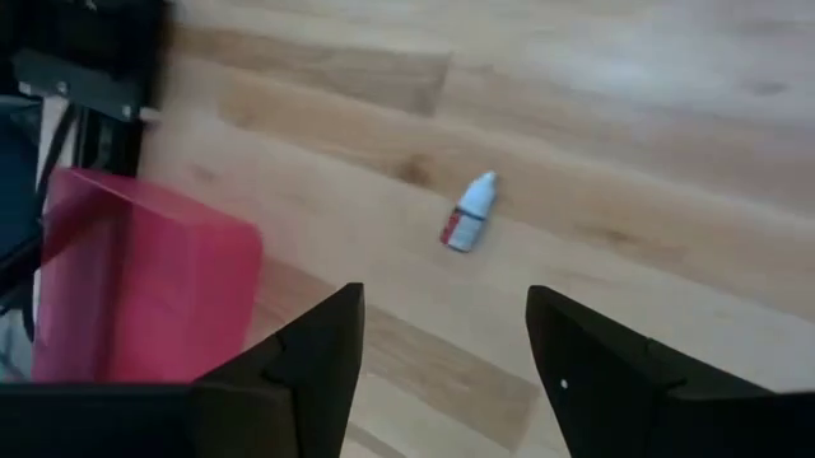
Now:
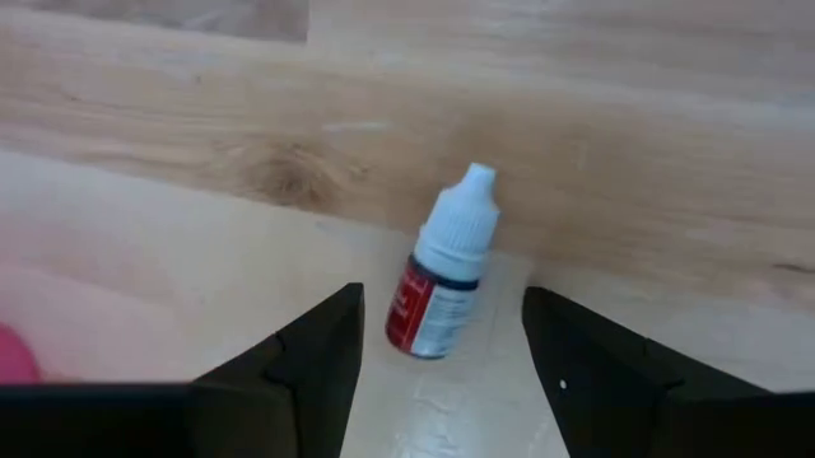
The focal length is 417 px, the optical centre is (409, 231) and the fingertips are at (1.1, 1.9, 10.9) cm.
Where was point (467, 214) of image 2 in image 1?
[483, 190]
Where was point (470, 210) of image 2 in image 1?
[484, 189]
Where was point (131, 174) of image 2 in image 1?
[342, 161]
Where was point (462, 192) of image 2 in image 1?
[482, 182]
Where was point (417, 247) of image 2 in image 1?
[458, 200]
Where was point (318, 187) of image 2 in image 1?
[424, 176]
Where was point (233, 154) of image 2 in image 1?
[391, 157]
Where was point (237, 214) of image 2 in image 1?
[386, 184]
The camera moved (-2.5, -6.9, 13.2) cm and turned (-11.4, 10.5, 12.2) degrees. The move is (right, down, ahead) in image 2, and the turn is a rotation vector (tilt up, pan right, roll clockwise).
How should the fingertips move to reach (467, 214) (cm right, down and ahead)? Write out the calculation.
Match in image 1: (483, 190)
Lens distortion: small
Without the rotation = (483, 190) rotated by (11.4, -10.5, -12.2) degrees = (388, 98)
Disparity in y = 98 - 214 = -116 px
Pixels from centre = 98 - 231 = -133 px
Depth = (focal length · move down - pixels from centre · move ahead) / disparity = (417 · (-6.9) - (-133) · 13.2) / (-116) = (-2877.3 - (-1755.6)) / (-116) = -1121.7 / (-116) = 9.7 cm
Right of the camera = (x - centre x) · depth / focal length = (467 - 409) · 9.7 / 417 = 1.3 cm
Down from the camera = (y - centre y) · depth / focal length = (214 - 231) · 9.7 / 417 = -0.4 cm
Offset = (right, down, depth) - fingertips = (1.3, -0.4, 9.7) - (1.1, 1.9, 10.9) = (0.2, -2.3, -1.2) cm
Between the fingers? no
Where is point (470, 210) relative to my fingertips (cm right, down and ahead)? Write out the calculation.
Match in image 1: (484, 189)
Lens distortion: small
Without the rotation = (484, 189) rotated by (11.4, -10.5, -12.2) degrees = (389, 97)
Disparity in y = 97 - 210 = -113 px
Pixels from centre = 97 - 231 = -134 px
Depth = (focal length · move down - pixels from centre · move ahead) / disparity = (417 · (-6.9) - (-134) · 13.2) / (-113) = (-2877.3 - (-1768.8)) / (-113) = -1108.5 / (-113) = 9.8 cm
Right of the camera = (x - centre x) · depth / focal length = (470 - 409) · 9.8 / 417 = 1.4 cm
Down from the camera = (y - centre y) · depth / focal length = (210 - 231) · 9.8 / 417 = -0.5 cm
Offset = (right, down, depth) - fingertips = (1.4, -0.5, 9.8) - (1.1, 1.9, 10.9) = (0.3, -2.4, -1.1) cm
Between the fingers? no
